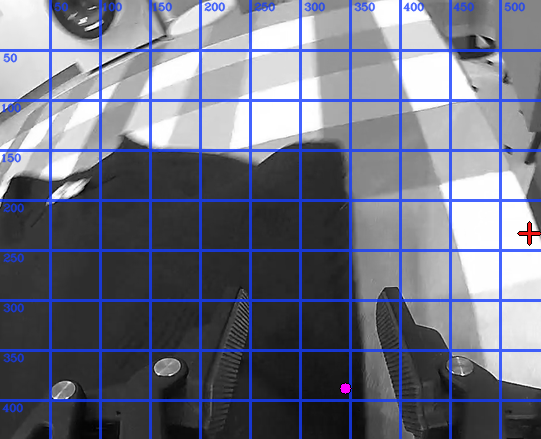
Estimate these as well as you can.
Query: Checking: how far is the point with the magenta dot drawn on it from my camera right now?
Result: Approximately 0.14m
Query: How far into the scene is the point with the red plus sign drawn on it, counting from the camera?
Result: Approximately 0.15m
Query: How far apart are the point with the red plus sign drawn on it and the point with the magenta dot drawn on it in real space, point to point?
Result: Approximately 0.12m
